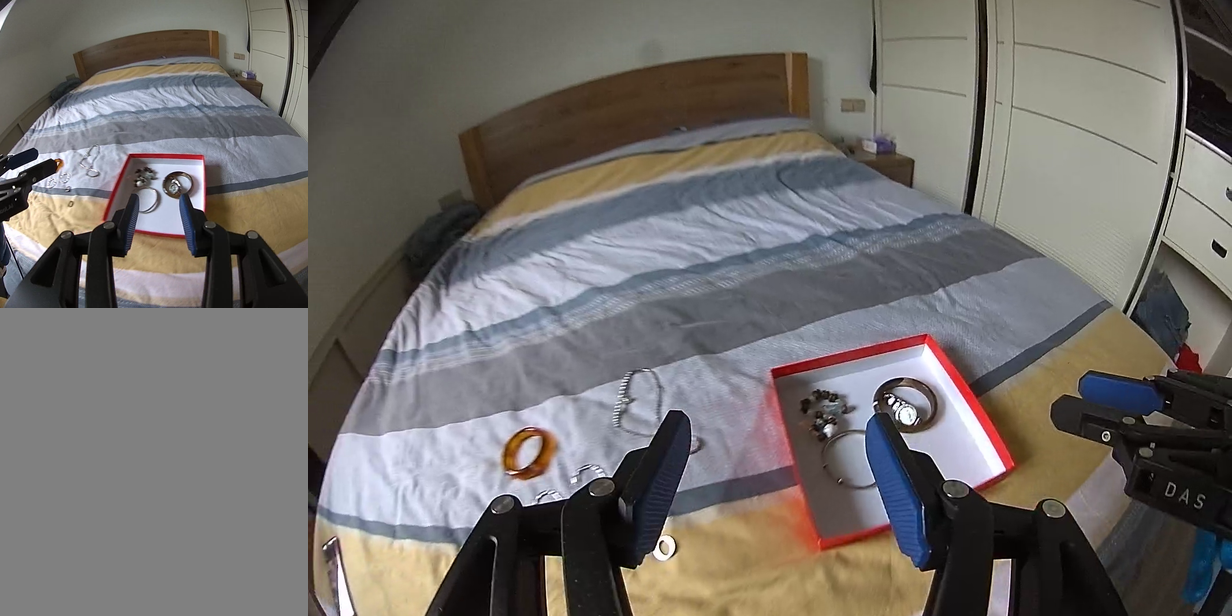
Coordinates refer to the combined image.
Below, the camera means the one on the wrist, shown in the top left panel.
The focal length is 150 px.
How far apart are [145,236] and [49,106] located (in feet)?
7.053

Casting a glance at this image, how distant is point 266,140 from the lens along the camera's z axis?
0.402m

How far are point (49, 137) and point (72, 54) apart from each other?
61.60 inches

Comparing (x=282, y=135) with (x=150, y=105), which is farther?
(x=150, y=105)

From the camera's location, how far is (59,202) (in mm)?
348

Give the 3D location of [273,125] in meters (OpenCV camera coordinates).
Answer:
(0.502, -0.126, 0.455)

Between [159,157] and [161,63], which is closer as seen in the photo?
[159,157]

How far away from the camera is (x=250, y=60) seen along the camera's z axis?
1.338m

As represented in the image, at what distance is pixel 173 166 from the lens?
390 mm

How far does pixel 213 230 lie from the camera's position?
0.068 m

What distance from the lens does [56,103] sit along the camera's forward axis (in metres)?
1.066

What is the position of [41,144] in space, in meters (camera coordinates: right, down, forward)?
(-0.612, -0.060, 0.620)

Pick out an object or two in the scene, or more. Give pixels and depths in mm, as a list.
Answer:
- silver wristwatch [173, 188]: 336 mm
- striped bedspread [161, 113]: 613 mm

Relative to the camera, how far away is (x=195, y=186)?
1.092ft

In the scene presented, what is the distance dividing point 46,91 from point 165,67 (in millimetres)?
1620

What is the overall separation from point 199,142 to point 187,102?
1.063 feet

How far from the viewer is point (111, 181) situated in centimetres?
38.3

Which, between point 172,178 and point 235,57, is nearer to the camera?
point 172,178
